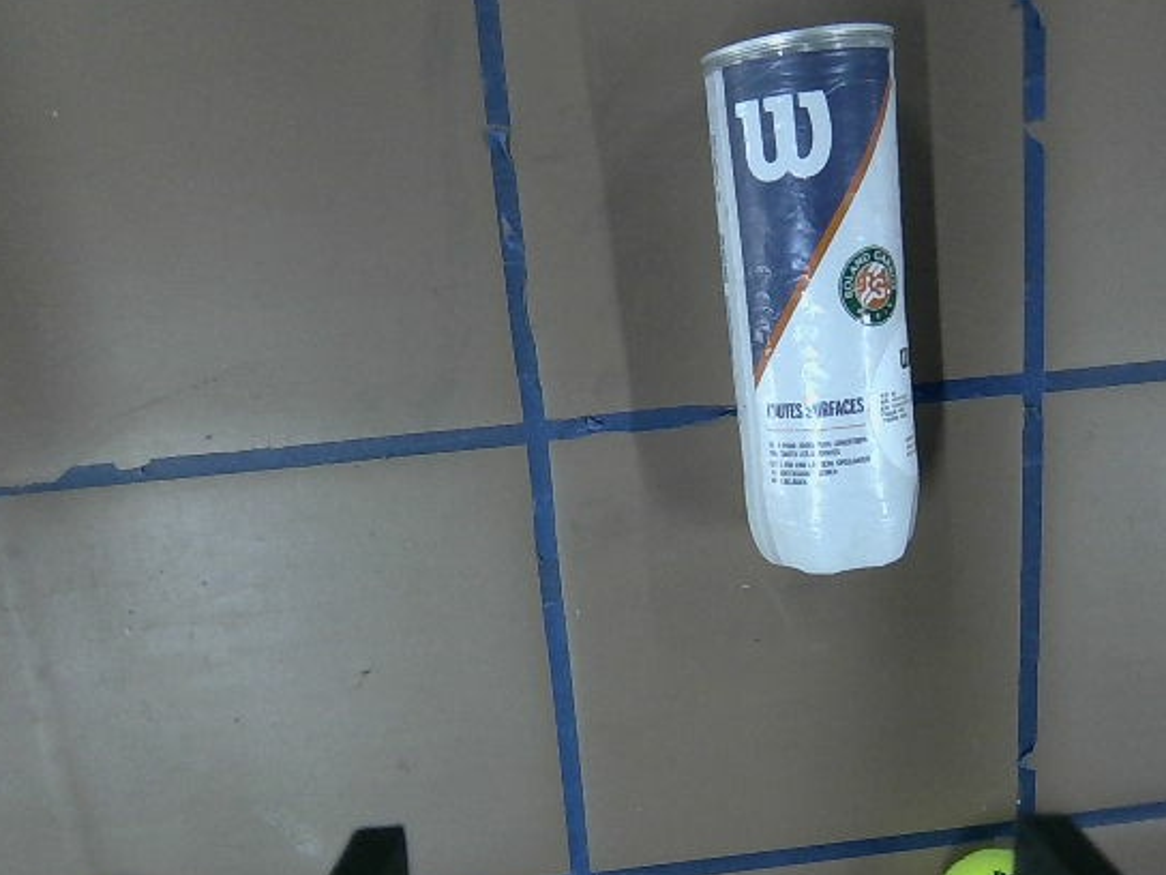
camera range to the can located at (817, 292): 385 millimetres
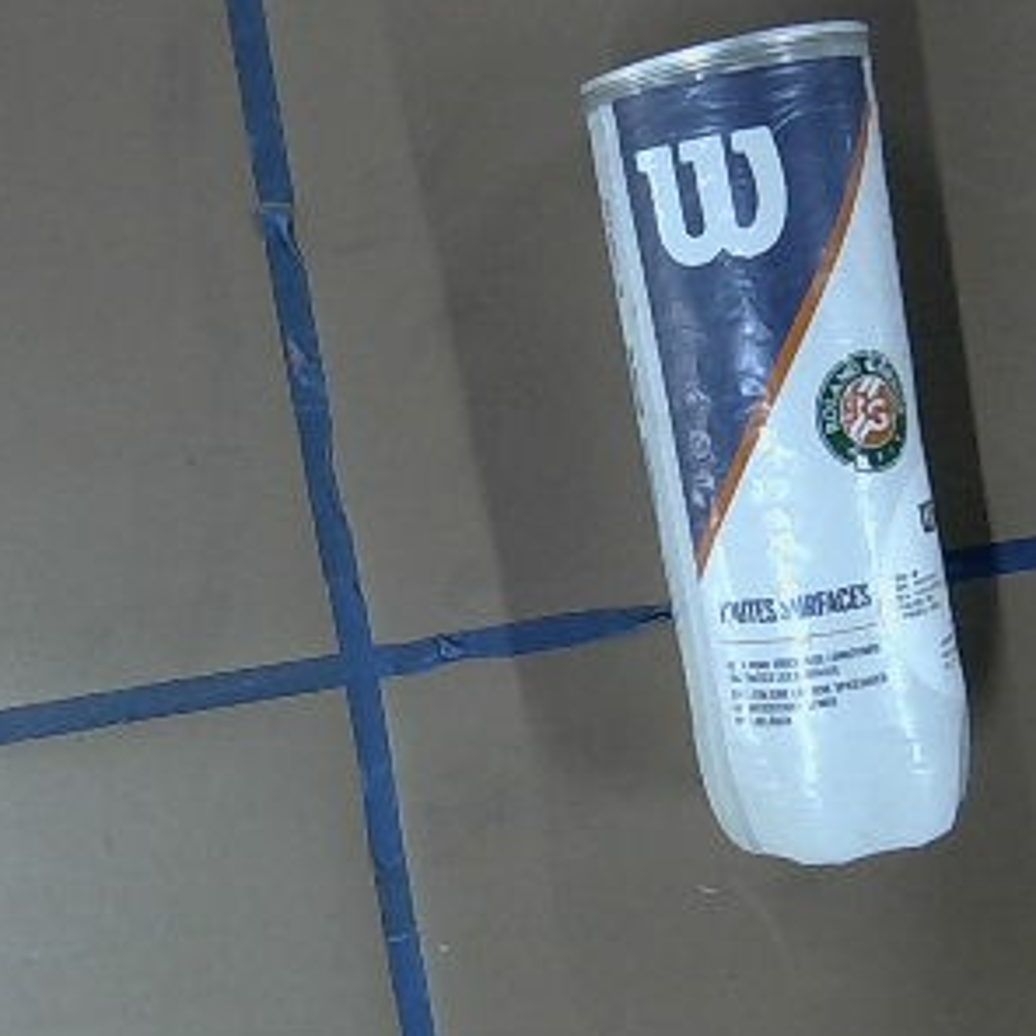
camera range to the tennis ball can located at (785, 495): 410 millimetres
